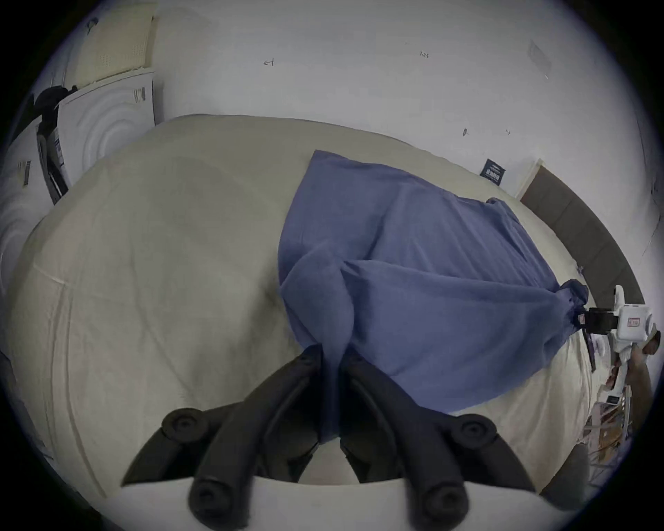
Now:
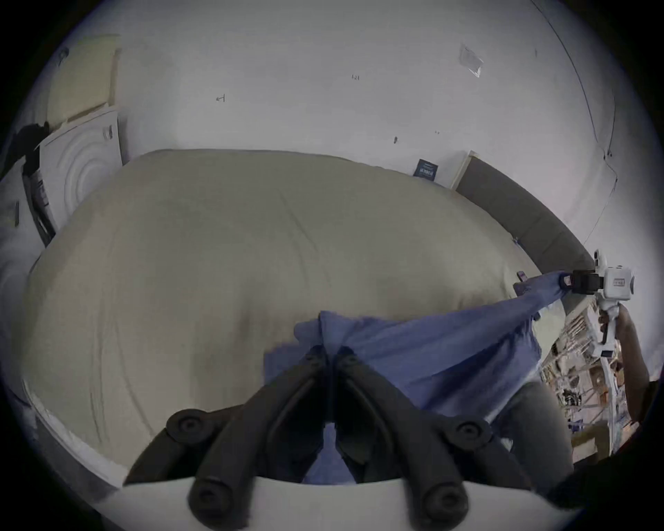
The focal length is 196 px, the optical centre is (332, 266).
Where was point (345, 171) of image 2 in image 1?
[410, 155]
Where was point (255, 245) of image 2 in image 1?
[281, 223]
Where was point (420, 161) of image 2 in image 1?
[488, 161]
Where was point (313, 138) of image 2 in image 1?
[372, 116]
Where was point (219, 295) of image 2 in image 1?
[194, 311]
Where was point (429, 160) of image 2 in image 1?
[496, 162]
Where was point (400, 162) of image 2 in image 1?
[467, 158]
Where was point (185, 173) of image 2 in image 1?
[214, 133]
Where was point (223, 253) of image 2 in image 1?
[223, 232]
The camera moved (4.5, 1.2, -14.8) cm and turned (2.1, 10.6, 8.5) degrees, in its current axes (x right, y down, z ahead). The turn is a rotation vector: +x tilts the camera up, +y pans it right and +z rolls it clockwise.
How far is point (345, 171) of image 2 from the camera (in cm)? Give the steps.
Match in image 1: (410, 155)
Lens distortion: too large to triangulate
Depth ≈ 76.6 cm
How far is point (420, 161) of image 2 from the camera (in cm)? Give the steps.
Match in image 1: (488, 161)
Lens distortion: too large to triangulate
Depth ≈ 108.8 cm
